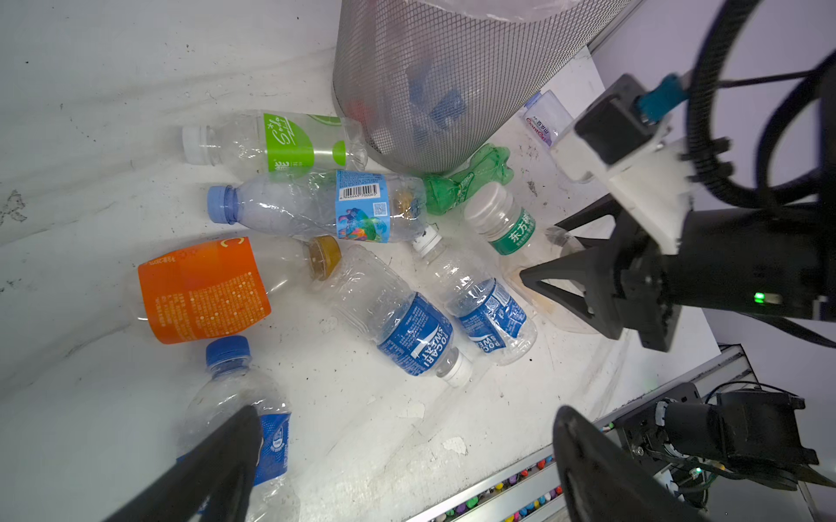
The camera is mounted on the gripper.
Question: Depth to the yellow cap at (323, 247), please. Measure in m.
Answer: 0.273 metres.

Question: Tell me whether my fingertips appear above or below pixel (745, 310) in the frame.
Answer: Below.

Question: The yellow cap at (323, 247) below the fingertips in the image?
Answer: No.

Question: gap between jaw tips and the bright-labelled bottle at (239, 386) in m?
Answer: 0.199 metres.

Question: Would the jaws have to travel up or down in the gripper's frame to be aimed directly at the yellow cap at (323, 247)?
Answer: Down.

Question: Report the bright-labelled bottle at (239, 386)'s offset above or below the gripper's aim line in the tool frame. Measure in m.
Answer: 0.103 metres down.

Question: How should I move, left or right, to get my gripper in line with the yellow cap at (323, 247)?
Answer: Left.

